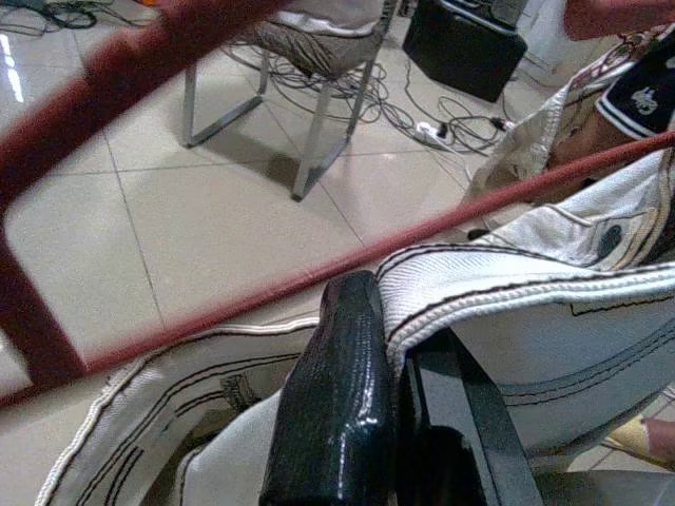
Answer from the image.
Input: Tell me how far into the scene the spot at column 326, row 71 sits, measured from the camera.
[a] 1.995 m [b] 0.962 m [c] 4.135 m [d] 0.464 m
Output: b
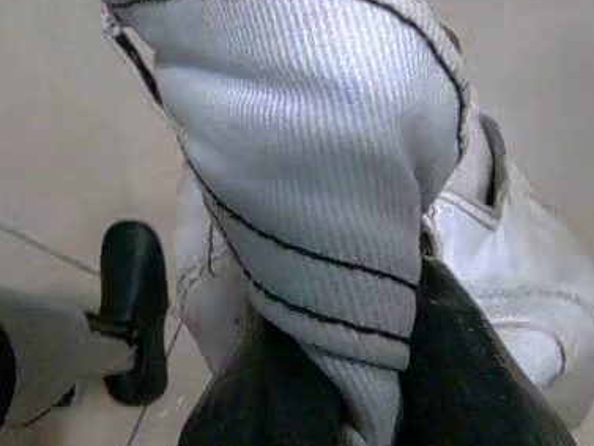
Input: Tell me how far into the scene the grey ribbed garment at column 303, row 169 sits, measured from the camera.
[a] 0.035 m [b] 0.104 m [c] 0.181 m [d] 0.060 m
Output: d
